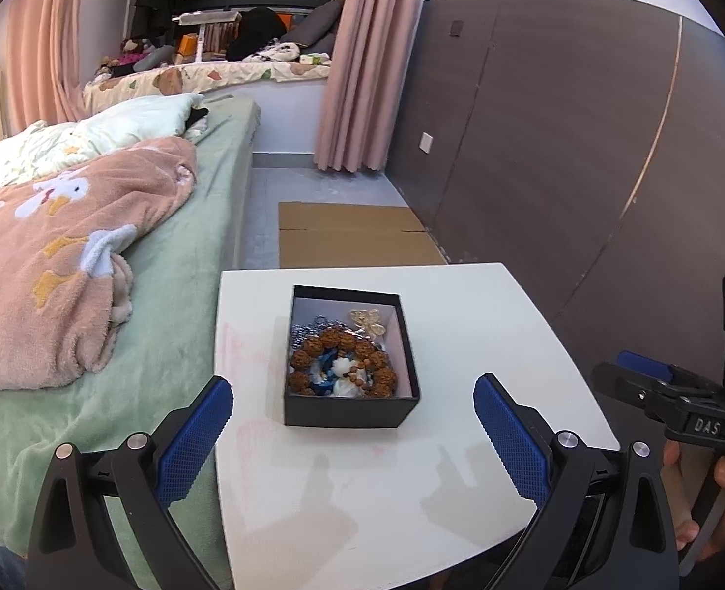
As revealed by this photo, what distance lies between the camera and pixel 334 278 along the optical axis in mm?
390

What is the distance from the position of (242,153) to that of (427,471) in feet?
2.972

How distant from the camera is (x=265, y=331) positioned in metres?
0.310

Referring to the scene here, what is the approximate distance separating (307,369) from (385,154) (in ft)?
5.615

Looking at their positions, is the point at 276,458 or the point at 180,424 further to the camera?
the point at 276,458

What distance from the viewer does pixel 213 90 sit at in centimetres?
122.2

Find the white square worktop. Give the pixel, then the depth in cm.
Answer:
[475, 322], 38.2 cm

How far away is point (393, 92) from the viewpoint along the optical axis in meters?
1.406

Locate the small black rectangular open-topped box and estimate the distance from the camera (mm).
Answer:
[352, 410], 226 mm

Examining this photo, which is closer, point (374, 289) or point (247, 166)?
point (374, 289)

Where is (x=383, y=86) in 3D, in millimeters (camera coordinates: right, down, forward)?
(124, -1145, 1381)

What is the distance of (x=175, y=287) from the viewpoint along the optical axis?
0.328 meters

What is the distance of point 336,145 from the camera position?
5.075 ft

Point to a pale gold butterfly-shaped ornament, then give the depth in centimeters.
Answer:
[369,322], 31.6 centimeters

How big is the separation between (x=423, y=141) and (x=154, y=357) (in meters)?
1.490

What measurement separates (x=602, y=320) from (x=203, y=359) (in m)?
0.830

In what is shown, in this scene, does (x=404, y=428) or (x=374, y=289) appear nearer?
(x=404, y=428)

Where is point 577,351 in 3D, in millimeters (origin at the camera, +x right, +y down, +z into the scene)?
(584, 151, 659)

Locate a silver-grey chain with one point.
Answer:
(303,334)

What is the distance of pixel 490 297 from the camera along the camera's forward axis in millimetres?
423

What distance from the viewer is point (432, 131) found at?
1285 mm
